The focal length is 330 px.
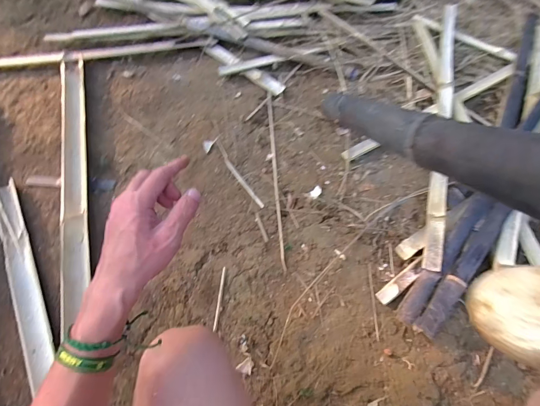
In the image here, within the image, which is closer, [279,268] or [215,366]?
[215,366]

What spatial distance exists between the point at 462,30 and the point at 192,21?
2.853 ft

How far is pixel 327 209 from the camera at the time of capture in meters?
0.821

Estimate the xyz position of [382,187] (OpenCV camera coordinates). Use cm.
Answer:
(28.9, -4.0, 85.8)

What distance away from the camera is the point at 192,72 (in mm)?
1062

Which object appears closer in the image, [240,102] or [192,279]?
[192,279]

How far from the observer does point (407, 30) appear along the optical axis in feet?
3.534

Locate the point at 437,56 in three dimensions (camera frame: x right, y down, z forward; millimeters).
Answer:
(500, -439, 1002)

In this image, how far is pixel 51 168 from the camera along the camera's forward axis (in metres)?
0.916

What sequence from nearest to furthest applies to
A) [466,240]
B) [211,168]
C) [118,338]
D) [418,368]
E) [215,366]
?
[118,338], [215,366], [418,368], [466,240], [211,168]

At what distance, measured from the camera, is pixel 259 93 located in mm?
1007

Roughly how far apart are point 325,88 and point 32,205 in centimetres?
86.9

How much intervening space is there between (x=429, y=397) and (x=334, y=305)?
0.237 m

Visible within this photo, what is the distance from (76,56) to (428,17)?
1.128m

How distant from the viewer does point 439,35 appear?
3.405 feet

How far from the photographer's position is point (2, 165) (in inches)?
35.53

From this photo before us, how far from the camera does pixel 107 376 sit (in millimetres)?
314

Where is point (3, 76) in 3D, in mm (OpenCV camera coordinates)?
(-852, -403, 1070)

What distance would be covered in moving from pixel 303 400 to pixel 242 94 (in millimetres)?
809

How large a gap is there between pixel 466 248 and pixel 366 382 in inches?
13.72

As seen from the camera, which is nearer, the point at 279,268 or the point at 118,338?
the point at 118,338

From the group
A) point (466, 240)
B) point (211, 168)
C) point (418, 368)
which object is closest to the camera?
point (418, 368)

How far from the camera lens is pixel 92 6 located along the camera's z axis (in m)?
1.228
